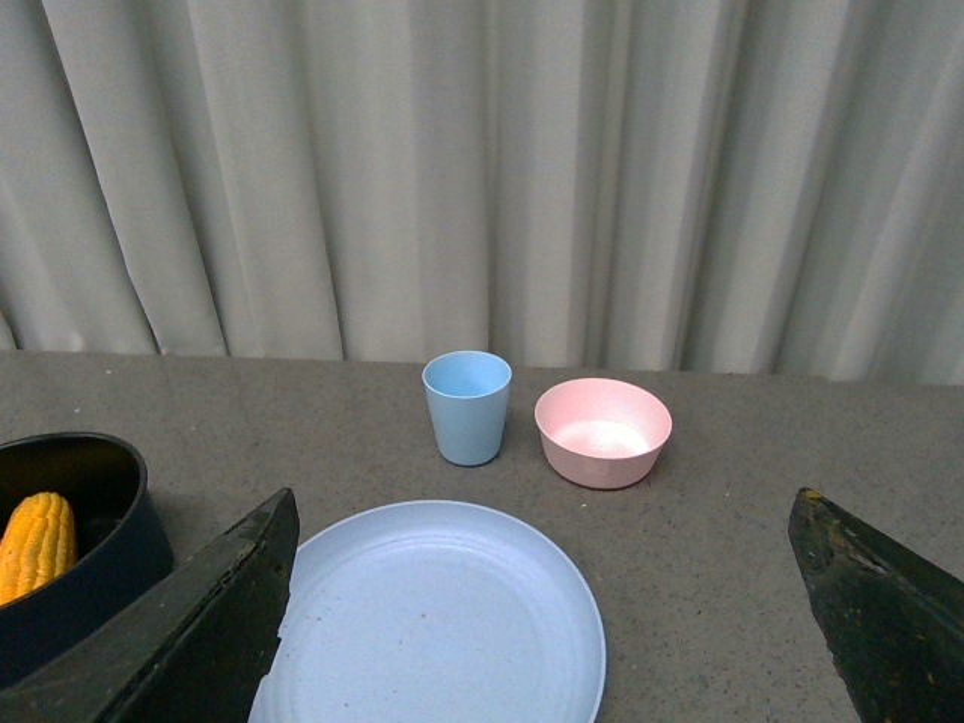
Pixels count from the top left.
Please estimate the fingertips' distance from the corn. about 0.447 m
